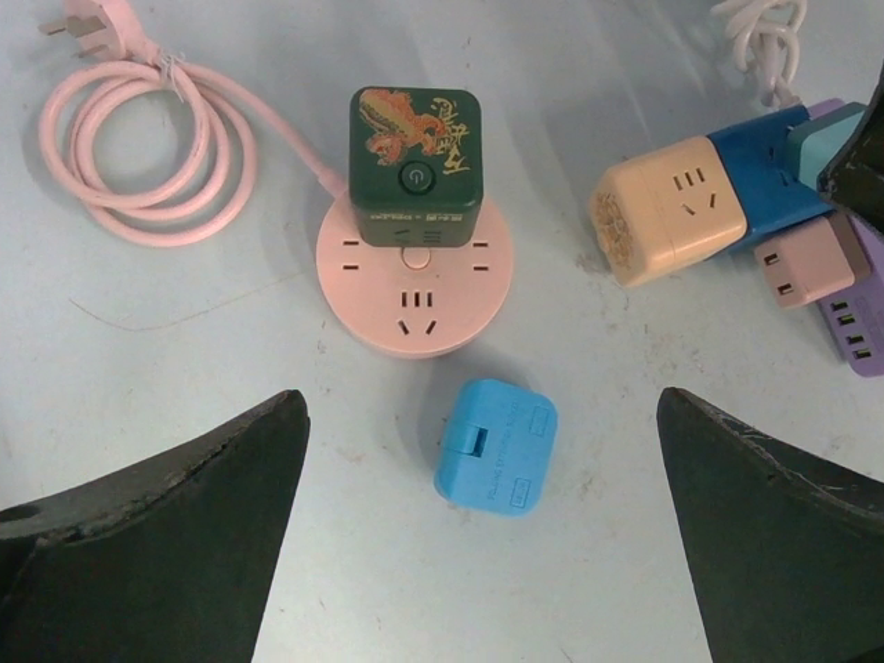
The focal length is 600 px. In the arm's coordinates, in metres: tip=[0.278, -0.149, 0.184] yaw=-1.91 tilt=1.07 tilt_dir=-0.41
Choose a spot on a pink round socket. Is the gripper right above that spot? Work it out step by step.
Pink round socket: at (416, 297)
Where the gripper would land: (444, 422)
Error right in the picture ≈ -0.016 m
Error up in the picture ≈ 0.062 m
Picture right, in the arm's axes = (cos(yaw), sin(yaw)) = (cos(-1.91), sin(-1.91)) = (-0.333, -0.943)
Picture up, in the arm's axes = (-sin(yaw), cos(yaw)) = (0.943, -0.333)
Move = error right * picture right + error up * picture up = -0.016 * (-0.333, -0.943) + 0.062 * (0.943, -0.333) = (0.064, -0.006) m
New position = tip + move = (0.278, -0.149) + (0.064, -0.006) = (0.342, -0.155) m
Length of the move = sqrt(0.064^2 + (-0.006)^2) = 0.064 m
Lined up (within 0.02 m)? 0.064 >= 0.02, so no
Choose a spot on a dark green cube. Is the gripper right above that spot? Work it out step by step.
Dark green cube: at (416, 145)
Where the gripper would land: (444, 422)
Error right in the picture ≈ -0.018 m
Error up in the picture ≈ 0.114 m
Picture right, in the arm's axes = (cos(yaw), sin(yaw)) = (cos(-1.91), sin(-1.91)) = (-0.333, -0.943)
Picture up, in the arm's axes = (-sin(yaw), cos(yaw)) = (0.943, -0.333)
Move = error right * picture right + error up * picture up = -0.018 * (-0.333, -0.943) + 0.114 * (0.943, -0.333) = (0.113, -0.021) m
New position = tip + move = (0.278, -0.149) + (0.113, -0.021) = (0.391, -0.170) m
Length of the move = sqrt(0.113^2 + (-0.021)^2) = 0.115 m
Lined up (within 0.02 m)? 0.115 >= 0.02, so no
